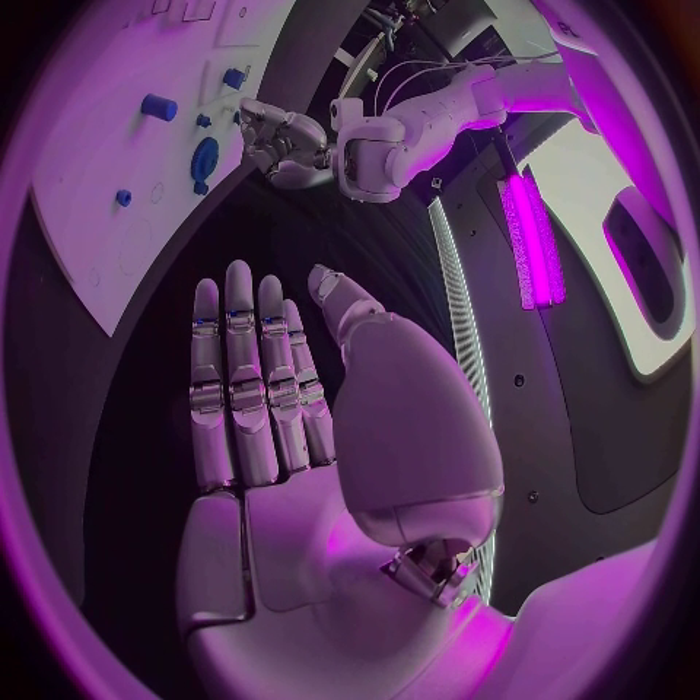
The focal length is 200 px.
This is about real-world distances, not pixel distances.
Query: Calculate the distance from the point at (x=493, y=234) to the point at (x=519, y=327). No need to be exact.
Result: Approximately 0.9m
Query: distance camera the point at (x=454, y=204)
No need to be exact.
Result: Approximately 2.1m
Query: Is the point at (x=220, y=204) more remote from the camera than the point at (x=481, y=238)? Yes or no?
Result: No
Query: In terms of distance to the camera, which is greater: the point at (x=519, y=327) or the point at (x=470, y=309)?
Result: The point at (x=470, y=309)
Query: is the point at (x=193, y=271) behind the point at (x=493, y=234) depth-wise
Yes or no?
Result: No
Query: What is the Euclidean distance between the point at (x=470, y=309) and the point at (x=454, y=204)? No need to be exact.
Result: Approximately 1.3m
